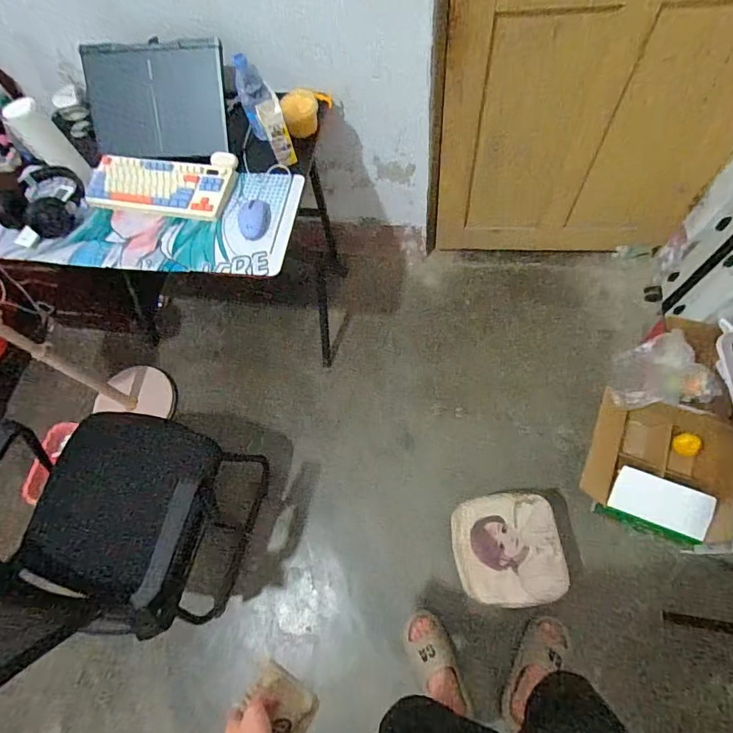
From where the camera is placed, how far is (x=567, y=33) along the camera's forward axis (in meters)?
1.015

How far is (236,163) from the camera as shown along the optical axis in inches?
42.73

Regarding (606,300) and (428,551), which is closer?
(428,551)

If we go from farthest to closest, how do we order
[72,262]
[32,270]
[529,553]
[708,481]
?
1. [32,270]
2. [708,481]
3. [529,553]
4. [72,262]

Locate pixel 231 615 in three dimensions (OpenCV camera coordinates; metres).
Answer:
(-0.421, 0.779, 1.410)

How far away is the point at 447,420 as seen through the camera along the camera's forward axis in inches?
63.67

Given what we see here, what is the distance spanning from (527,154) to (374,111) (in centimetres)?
47.9

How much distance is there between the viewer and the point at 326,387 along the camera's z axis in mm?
1671

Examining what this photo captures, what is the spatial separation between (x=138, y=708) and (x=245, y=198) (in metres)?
1.488

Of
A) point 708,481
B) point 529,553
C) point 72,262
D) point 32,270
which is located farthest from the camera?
point 32,270

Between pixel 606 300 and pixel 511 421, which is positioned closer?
pixel 511 421

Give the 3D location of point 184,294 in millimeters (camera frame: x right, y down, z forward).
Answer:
(-734, -291, 1818)

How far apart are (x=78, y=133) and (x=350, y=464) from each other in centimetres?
124.4

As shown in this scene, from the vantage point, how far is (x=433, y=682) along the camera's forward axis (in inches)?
47.99

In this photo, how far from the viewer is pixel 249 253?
1014 mm

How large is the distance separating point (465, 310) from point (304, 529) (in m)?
1.003

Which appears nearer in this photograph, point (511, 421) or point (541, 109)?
point (541, 109)

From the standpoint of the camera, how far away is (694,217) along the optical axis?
1.466 m

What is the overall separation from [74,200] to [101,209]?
6.0cm

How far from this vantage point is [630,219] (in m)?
1.561

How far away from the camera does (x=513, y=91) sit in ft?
3.775

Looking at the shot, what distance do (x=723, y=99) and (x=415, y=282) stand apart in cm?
98.7

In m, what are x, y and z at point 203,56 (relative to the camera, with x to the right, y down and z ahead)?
(-0.364, -0.693, 1.006)
